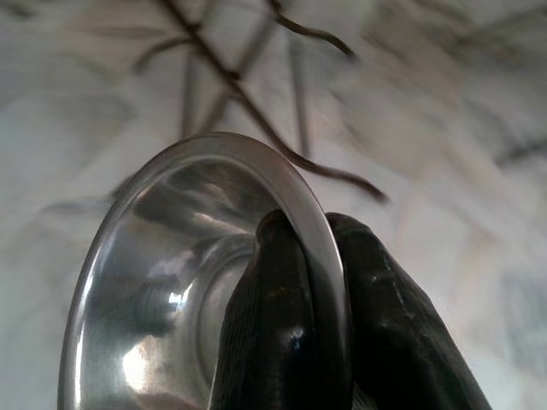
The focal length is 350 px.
[request] The point at (438, 180) and the point at (109, 311): which is further from the camera?
[reply] The point at (438, 180).
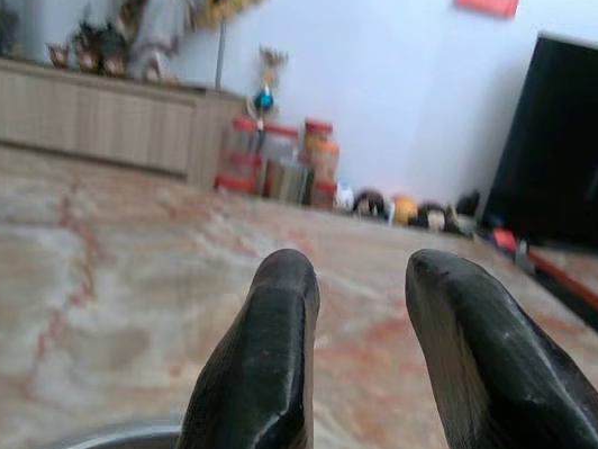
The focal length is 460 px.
[request] The point at (392, 310) and the point at (85, 161): which is further from the camera?
[reply] The point at (85, 161).
